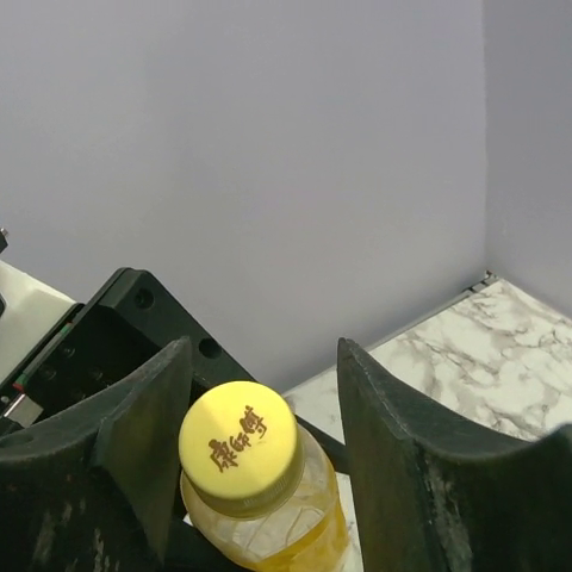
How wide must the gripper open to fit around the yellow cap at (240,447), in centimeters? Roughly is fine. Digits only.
3
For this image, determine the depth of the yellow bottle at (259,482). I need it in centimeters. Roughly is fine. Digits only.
11
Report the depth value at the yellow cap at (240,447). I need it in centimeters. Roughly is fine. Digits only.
11
